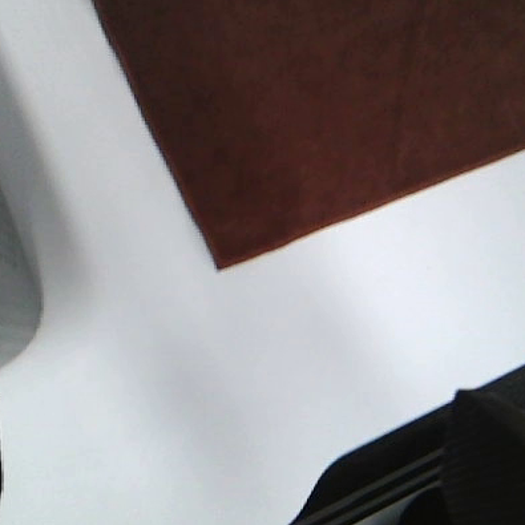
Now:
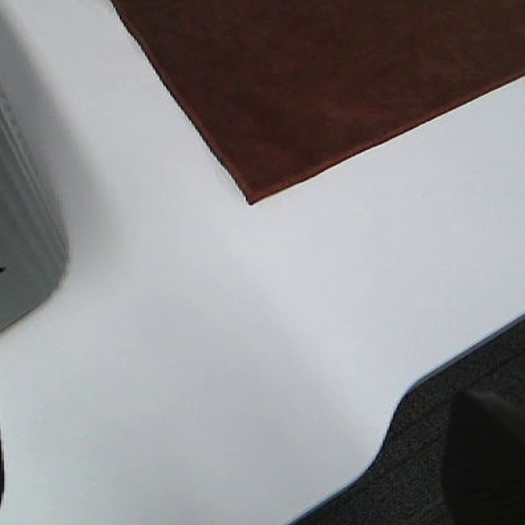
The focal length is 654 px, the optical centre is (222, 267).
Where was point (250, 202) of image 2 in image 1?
[219, 268]
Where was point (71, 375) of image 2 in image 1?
[42, 428]
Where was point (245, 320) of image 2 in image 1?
[200, 392]
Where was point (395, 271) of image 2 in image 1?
[337, 359]
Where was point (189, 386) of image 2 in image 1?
[145, 449]
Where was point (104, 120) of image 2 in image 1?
[83, 156]
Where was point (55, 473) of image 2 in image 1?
[27, 516]
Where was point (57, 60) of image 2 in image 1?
[37, 72]
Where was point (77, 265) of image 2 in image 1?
[52, 318]
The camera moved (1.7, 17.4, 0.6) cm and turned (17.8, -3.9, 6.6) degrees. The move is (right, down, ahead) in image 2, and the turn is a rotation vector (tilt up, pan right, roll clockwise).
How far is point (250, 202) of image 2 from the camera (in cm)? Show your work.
Match in image 1: (219, 268)
Lens distortion: small
With the camera's turn undone = (219, 268) rotated by (-17.8, 3.9, -6.6) degrees = (277, 476)
Shift in y = 476 - 202 = 274 px
Pixels from centre = 476 - 267 = 209 px
Depth = (focal length * move down - pixels from centre * move ahead) / shift = (654 * 17.4 - 209 * 0.6) / 274 = (11379.6 - 125.4) / 274 = 11254.2 / 274 = 41.1 cm
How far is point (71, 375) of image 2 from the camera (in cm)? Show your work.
Match in image 1: (42, 428)
Lens distortion: small
With the camera's turn undone = (42, 428) rotated by (-17.8, 3.9, -6.6) degrees = (102, 685)
Shift in y = 685 - 375 = 310 px
Pixels from centre = 685 - 267 = 418 px
Depth = (focal length * move down - pixels from centre * move ahead) / shift = (654 * 17.4 - 418 * 0.6) / 310 = (11379.6 - 250.8) / 310 = 11128.8 / 310 = 35.9 cm
